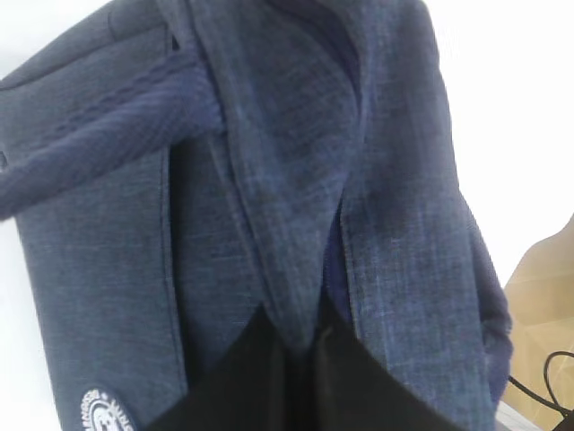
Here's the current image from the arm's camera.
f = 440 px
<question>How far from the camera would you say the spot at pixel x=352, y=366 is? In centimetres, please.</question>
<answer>roughly 7.9 centimetres</answer>
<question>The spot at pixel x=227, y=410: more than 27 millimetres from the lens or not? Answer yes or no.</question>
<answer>yes</answer>
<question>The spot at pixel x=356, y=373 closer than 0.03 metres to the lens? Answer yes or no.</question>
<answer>no</answer>
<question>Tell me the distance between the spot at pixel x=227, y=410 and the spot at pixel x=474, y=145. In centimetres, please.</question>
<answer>roughly 34.3 centimetres</answer>
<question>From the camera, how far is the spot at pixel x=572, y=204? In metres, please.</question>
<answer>roughly 0.404 metres</answer>
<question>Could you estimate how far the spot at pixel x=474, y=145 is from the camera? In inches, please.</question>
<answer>roughly 14.1 inches</answer>
